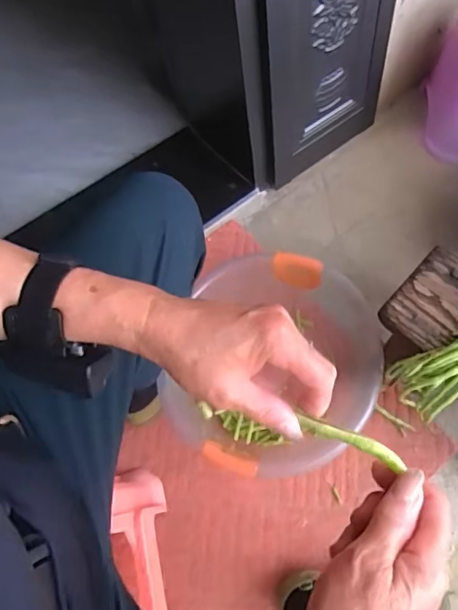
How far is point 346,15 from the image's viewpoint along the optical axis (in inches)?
24.05

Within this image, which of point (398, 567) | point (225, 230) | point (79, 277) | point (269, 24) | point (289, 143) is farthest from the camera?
point (225, 230)

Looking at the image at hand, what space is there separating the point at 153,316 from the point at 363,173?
0.684 metres

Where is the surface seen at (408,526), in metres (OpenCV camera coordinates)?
(0.102, 0.123, 0.283)

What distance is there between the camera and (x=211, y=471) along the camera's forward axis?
0.774 metres

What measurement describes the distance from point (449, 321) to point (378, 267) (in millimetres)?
258

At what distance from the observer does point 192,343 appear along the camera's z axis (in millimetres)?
302

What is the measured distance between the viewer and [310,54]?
2.119ft

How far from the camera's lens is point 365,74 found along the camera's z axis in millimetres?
742

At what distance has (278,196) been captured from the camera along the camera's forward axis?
87.7cm

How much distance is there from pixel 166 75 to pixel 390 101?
0.414 m

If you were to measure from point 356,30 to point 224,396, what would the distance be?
0.589 m

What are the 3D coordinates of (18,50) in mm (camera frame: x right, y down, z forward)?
(-366, -451, 869)

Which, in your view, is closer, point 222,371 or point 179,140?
point 222,371

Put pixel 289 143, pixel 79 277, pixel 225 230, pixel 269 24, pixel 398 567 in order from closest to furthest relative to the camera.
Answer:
pixel 398 567 → pixel 79 277 → pixel 269 24 → pixel 289 143 → pixel 225 230

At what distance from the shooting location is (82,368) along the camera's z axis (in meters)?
0.345

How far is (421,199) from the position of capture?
0.846 meters

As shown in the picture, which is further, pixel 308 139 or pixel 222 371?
pixel 308 139

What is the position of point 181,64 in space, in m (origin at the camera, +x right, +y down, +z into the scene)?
(-0.080, -0.415, 0.821)

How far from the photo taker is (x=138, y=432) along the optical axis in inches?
31.38

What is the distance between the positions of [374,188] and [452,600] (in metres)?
0.651

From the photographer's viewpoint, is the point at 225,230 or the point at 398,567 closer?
the point at 398,567

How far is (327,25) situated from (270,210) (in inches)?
13.45
